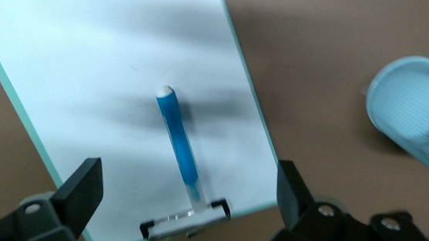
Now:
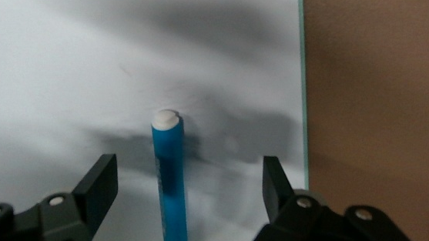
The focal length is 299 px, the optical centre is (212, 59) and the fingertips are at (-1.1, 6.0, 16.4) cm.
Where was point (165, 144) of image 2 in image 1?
[166, 107]
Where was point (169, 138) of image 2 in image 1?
[167, 102]
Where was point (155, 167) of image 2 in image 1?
[164, 121]
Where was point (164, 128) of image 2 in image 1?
[163, 95]
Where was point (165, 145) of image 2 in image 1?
[166, 107]
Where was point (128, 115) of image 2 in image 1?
[140, 93]
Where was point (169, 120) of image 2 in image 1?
[165, 91]
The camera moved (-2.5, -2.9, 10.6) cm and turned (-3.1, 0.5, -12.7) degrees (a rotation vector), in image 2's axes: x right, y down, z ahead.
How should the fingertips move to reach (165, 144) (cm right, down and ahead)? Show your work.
Match in image 1: (166, 107)
Lens distortion: small
With the camera's turn undone = (166, 107) rotated by (3.1, -0.5, 12.7) degrees = (156, 79)
Parallax in y = 79 - 144 = -65 px
Pixels from centre = 79 - 59 = 20 px
Depth = (focal length * move down - pixels from centre * move ahead) / parallax = (299 * (-2.9) - 20 * 10.6) / (-65) = (-867.1 - 212) / (-65) = -1079.1 / (-65) = 16.6 cm
Right of the camera = (x - centre x) * depth / focal length = (165 - 212) * 16.6 / 299 = -2.6 cm
Down from the camera = (y - centre y) * depth / focal length = (144 - 59) * 16.6 / 299 = 4.7 cm
From the fingertips = (right, down, depth) - fingertips = (-2.6, 4.7, 16.6) - (-1.1, 6.0, 16.4) = (-1.5, -1.3, 0.2) cm
Would closing now pinch that exact spot? maybe
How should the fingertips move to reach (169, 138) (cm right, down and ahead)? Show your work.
Match in image 1: (167, 102)
Lens distortion: small
With the camera's turn undone = (167, 102) rotated by (3.1, -0.5, 12.7) degrees = (158, 75)
Parallax in y = 75 - 138 = -63 px
Pixels from centre = 75 - 59 = 16 px
Depth = (focal length * move down - pixels from centre * move ahead) / parallax = (299 * (-2.9) - 16 * 10.6) / (-63) = (-867.1 - 169.6) / (-63) = -1036.7 / (-63) = 16.5 cm
Right of the camera = (x - centre x) * depth / focal length = (169 - 212) * 16.5 / 299 = -2.4 cm
Down from the camera = (y - centre y) * depth / focal length = (138 - 59) * 16.5 / 299 = 4.4 cm
From the fingertips = (right, down, depth) - fingertips = (-2.4, 4.4, 16.5) - (-1.1, 6.0, 16.4) = (-1.3, -1.6, 0.1) cm
Would closing now pinch that exact spot? maybe
